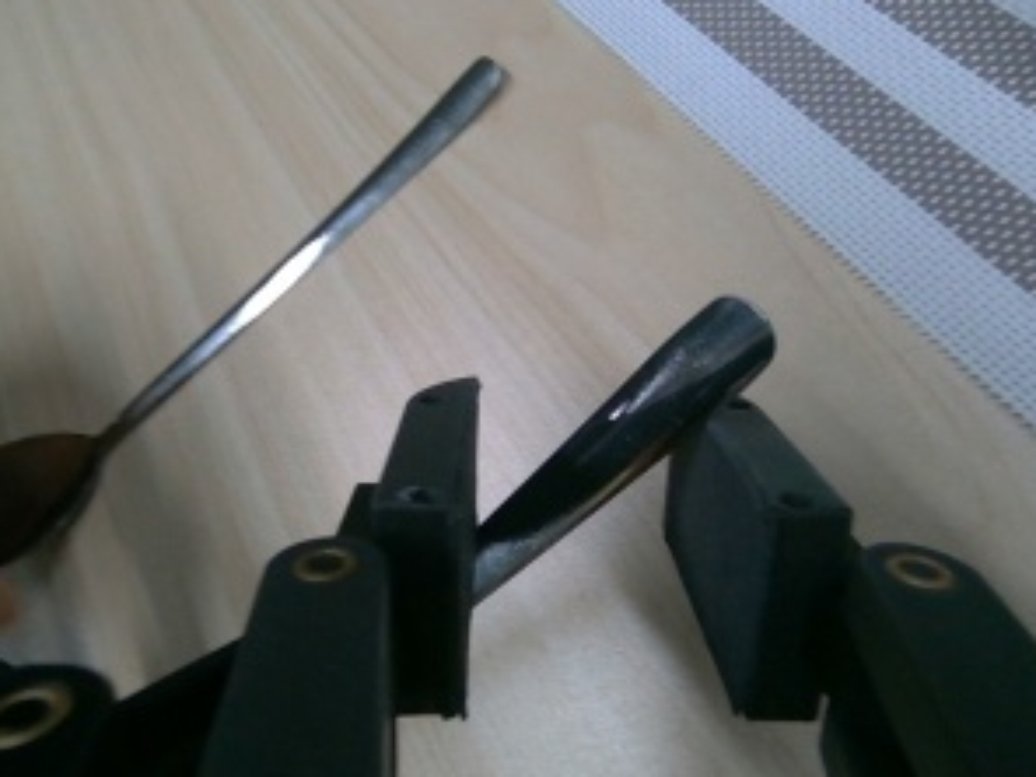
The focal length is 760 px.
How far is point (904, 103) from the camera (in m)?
0.132
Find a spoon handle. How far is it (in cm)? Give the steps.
Location: (460, 103)
Edge pixels: (113, 447), (497, 68)
Span in the image = √((497 - 113)² + (447 - 68)²) = 540 px
Actual span ≈ 13.1 cm
Depth = focal length · actual span / span in the image = 760 · 13.1 / 540 = 18.4 cm
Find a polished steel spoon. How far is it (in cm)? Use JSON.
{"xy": [19, 491], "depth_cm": 18.8}
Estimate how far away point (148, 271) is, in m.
0.205
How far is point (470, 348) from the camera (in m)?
0.155
